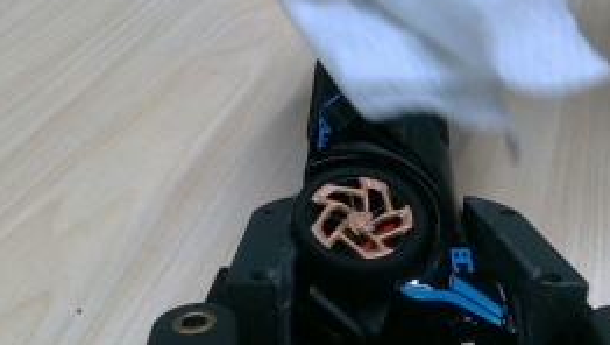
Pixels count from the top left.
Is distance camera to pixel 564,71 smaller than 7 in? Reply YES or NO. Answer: YES
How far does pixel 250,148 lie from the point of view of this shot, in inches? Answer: 7.4 in
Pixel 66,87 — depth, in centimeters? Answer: 21.7 cm
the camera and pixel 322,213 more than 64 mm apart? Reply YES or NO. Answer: YES
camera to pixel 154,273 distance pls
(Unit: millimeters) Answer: 155 mm
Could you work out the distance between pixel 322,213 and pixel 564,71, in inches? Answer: 2.4 in
